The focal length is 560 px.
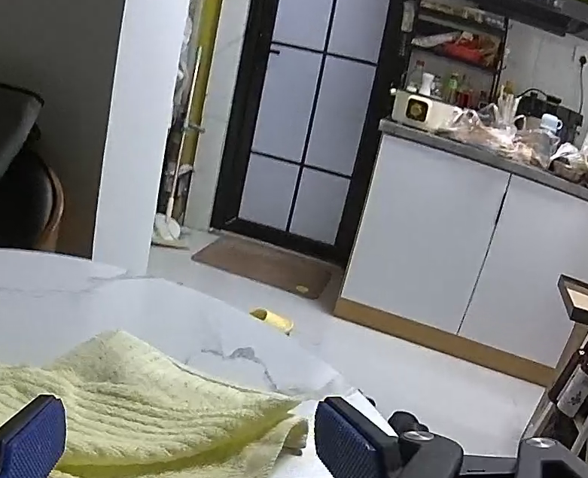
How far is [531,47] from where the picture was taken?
7.166 feet

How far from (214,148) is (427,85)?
3.516ft

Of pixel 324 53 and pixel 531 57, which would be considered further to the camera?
pixel 324 53

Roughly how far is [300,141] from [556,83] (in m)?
1.227

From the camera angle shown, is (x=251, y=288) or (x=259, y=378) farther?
(x=251, y=288)

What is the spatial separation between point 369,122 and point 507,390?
1291 mm

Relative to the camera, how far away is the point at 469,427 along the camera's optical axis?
5.597ft

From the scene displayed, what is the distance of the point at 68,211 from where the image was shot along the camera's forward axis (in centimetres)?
92.6

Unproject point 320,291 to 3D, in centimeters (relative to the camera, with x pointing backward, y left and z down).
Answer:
(-241.3, -11.5, 22.5)

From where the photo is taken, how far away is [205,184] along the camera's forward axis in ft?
8.976

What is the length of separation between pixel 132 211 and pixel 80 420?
2.668 feet

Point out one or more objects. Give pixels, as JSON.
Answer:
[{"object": "glass-panel door", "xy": [322, 81]}]

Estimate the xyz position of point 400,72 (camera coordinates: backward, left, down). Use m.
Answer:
(-2.330, -0.476, -0.717)

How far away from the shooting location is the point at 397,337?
7.128ft

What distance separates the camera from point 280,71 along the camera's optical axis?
100.12 inches

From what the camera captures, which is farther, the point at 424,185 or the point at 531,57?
the point at 531,57

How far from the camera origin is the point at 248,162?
2708 mm

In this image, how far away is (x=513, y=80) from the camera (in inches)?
87.30
